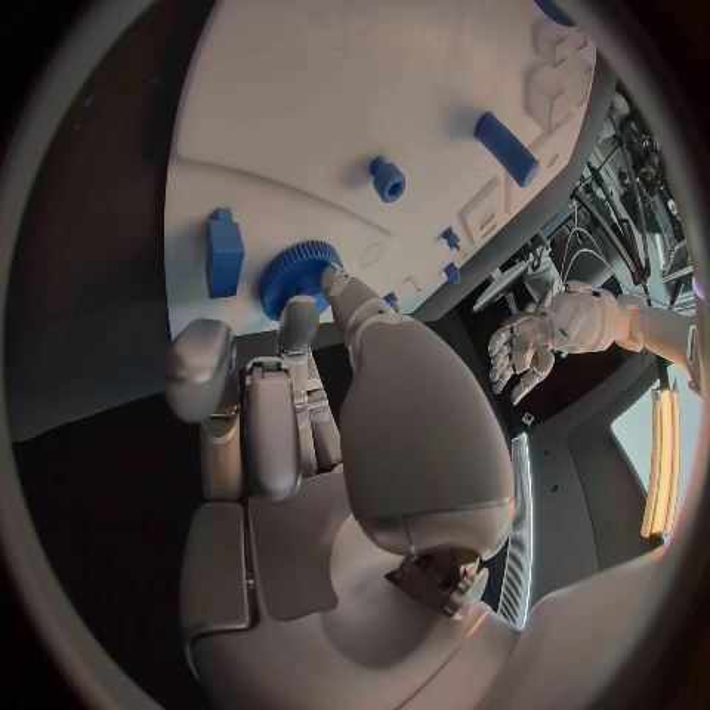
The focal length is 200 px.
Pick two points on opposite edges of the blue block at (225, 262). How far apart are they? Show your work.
Physical size ≈ 3.2 cm
Edges: (225, 209), (225, 296)
Size in pixels = 296 - 209 = 87 px
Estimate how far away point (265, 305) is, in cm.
12.4
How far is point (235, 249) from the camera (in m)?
0.06
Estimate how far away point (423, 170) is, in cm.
9.3
